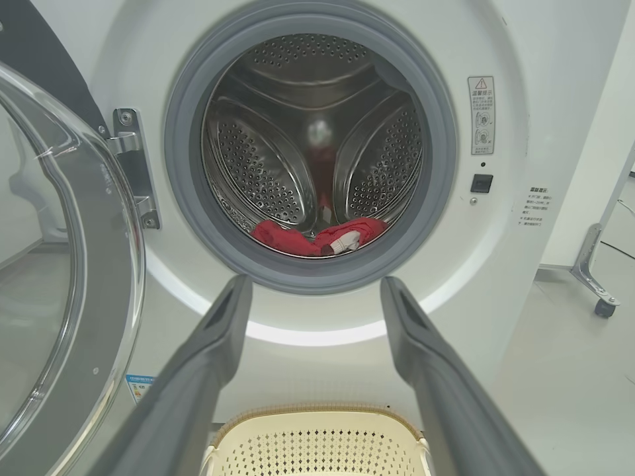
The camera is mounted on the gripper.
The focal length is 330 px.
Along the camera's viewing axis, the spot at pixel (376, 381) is 471 mm out.
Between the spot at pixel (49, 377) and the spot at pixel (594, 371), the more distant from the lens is the spot at pixel (594, 371).
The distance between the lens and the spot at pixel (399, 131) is 598 mm.
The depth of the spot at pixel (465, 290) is 395 mm.
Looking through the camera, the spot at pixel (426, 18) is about 283 mm away.
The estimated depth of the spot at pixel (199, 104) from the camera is 333 mm.
